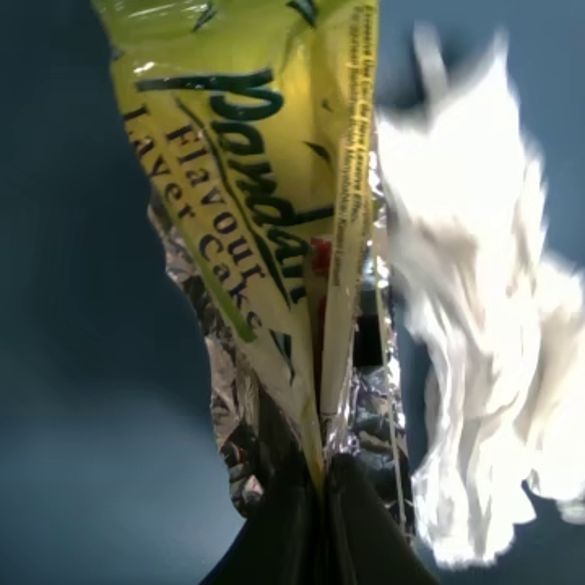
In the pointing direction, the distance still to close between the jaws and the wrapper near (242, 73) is 2.2 centimetres.
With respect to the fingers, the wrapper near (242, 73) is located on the left.
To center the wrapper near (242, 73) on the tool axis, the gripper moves 1.1 centimetres to the left and 6.7 centimetres up.
